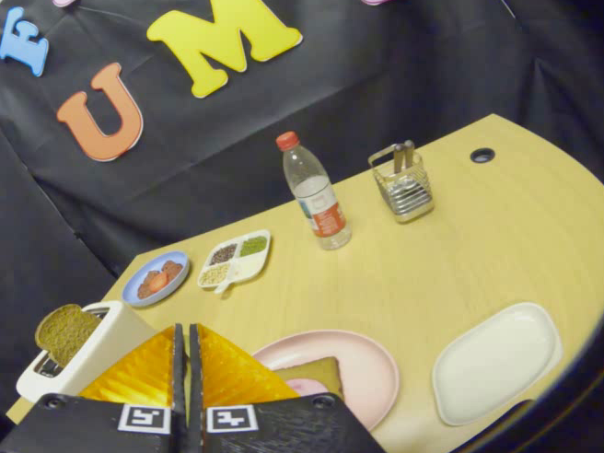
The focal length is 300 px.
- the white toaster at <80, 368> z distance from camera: 0.22 m
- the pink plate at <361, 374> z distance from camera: 0.29 m
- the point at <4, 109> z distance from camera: 0.58 m
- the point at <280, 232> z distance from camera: 0.68 m
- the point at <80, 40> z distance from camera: 0.55 m
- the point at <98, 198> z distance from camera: 0.85 m
